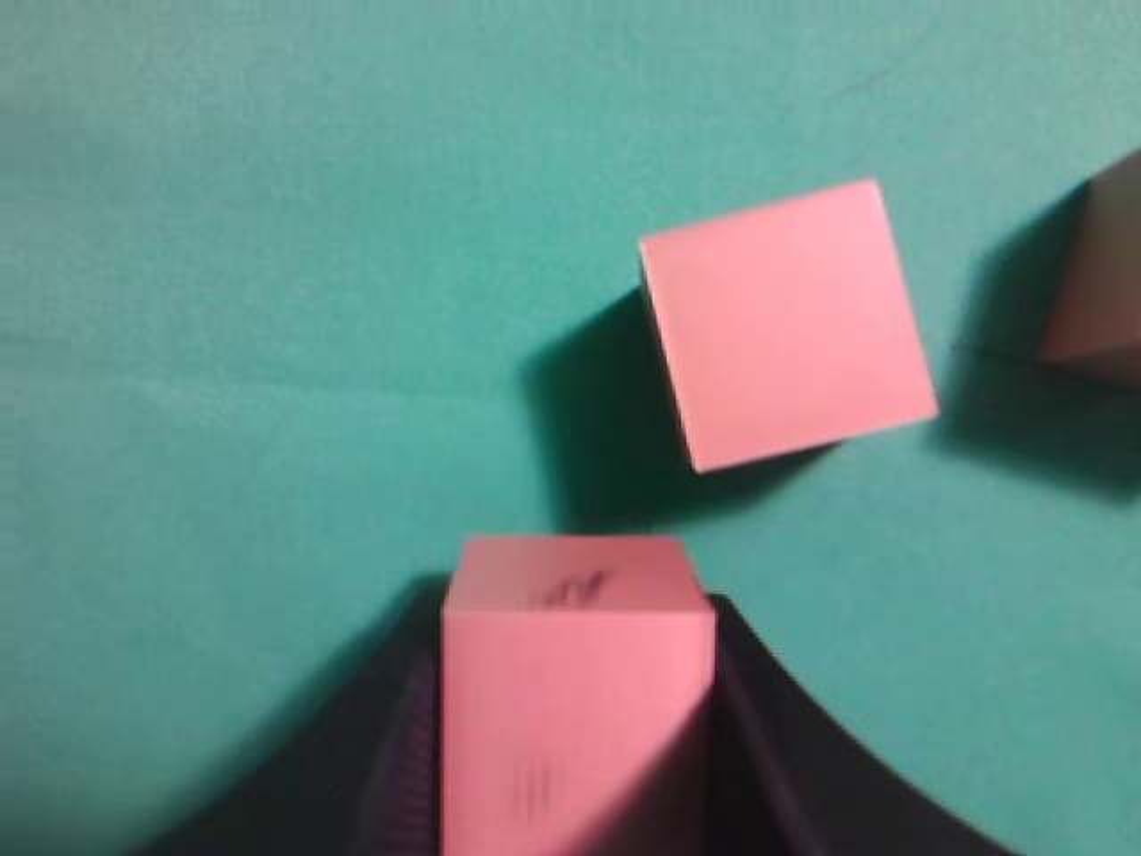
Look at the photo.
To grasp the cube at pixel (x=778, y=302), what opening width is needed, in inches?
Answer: 1.2 in.
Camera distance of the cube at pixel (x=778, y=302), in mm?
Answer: 111 mm.
